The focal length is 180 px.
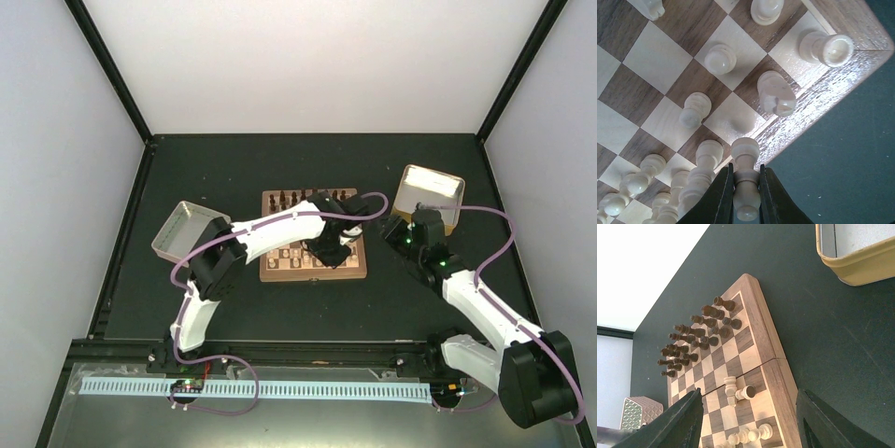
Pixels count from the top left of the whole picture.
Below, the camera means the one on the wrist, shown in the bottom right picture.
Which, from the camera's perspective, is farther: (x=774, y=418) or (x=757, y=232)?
(x=757, y=232)

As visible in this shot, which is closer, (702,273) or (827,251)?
(827,251)

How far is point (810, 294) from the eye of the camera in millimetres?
219

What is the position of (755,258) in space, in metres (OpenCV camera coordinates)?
(0.019, -0.129, 0.301)

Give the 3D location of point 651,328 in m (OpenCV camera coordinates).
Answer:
(-0.320, -0.028, 0.628)

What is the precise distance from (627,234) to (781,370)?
0.524 metres

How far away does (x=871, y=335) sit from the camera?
0.168 m

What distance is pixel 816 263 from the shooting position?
0.723ft

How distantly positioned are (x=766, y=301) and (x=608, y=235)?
1.532 ft

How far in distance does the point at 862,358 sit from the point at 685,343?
0.307 meters

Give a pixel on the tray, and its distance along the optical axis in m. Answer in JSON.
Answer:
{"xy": [848, 270], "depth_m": 0.160}

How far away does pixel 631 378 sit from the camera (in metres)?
0.709

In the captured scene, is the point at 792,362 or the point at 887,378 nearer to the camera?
the point at 887,378

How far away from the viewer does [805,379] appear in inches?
8.12

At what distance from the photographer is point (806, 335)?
21.4cm

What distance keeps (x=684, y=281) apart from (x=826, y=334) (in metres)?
0.418

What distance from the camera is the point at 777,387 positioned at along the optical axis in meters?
0.201

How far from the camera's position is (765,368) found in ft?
0.713
